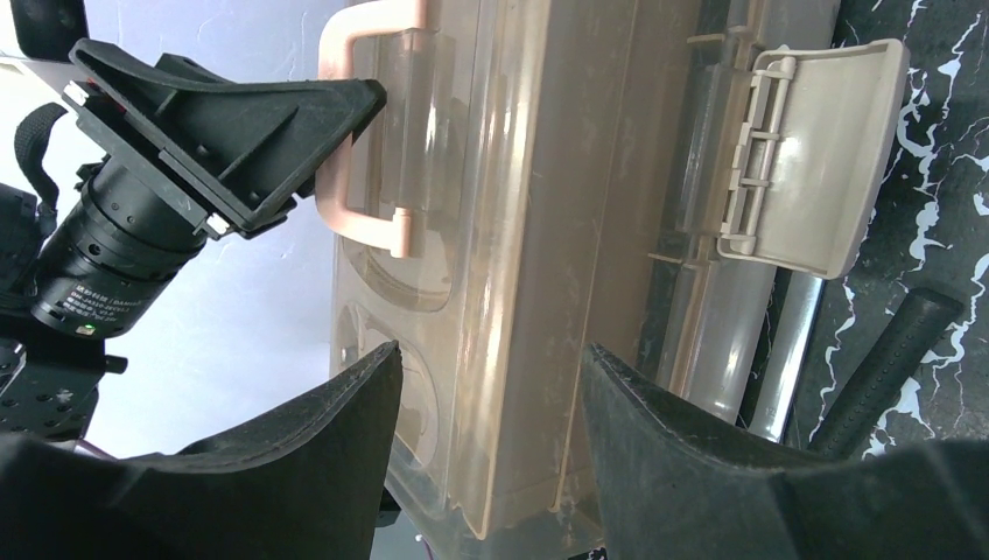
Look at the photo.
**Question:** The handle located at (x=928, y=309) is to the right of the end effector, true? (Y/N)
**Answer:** Y

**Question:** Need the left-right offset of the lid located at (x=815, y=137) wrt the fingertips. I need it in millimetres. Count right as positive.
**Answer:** 133

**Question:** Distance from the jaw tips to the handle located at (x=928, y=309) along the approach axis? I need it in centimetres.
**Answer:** 6.2

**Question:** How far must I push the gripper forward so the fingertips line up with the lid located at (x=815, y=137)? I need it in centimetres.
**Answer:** 9.3

